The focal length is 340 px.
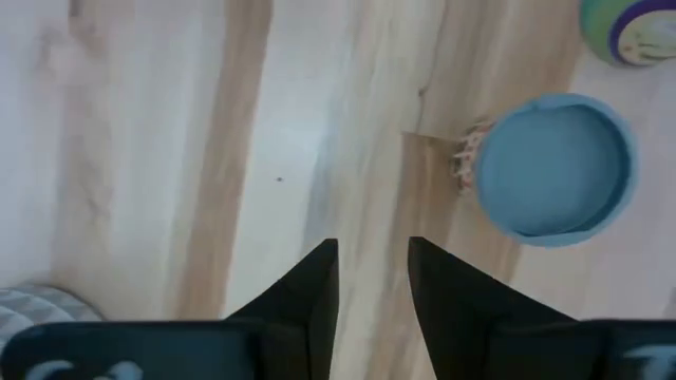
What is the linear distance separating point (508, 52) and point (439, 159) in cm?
7.1

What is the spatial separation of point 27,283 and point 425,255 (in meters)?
0.300

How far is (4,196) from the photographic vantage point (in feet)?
0.789

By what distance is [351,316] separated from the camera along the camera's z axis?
0.222 metres

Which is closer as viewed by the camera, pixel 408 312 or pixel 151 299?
pixel 408 312

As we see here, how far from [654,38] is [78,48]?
0.321 meters

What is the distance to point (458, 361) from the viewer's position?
0.231 feet

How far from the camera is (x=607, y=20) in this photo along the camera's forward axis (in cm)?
16.8

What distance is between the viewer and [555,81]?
19.1 centimetres

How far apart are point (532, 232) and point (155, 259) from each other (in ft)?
0.752

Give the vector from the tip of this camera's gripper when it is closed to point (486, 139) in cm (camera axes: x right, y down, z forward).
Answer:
(5.2, -4.2, 3.5)

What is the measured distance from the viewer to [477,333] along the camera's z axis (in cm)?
6.2

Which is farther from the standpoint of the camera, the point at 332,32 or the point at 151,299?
the point at 151,299

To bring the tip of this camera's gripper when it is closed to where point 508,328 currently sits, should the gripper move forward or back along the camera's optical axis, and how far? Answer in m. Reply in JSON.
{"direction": "back", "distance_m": 0.056}

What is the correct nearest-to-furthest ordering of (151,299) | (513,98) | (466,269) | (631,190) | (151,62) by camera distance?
(466,269) < (631,190) < (513,98) < (151,62) < (151,299)

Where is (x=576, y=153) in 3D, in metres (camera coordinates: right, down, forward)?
(0.102, -0.017, 0.147)

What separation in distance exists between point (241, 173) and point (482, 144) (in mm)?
144

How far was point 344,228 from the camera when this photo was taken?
0.215 m

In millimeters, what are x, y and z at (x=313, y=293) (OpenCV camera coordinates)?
(-6, 20, 68)

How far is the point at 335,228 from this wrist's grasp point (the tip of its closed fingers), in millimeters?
107

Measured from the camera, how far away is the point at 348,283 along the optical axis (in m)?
0.219

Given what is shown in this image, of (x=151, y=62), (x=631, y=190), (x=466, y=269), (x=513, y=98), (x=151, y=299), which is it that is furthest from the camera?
(x=151, y=299)

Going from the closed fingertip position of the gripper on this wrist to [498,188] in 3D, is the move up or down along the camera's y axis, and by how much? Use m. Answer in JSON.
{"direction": "up", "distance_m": 0.021}

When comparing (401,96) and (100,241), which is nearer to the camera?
(401,96)

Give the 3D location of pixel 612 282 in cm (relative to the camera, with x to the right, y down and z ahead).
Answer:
(16.0, 5.3, 20.0)

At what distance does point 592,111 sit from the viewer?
0.140 m

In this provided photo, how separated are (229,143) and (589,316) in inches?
9.66
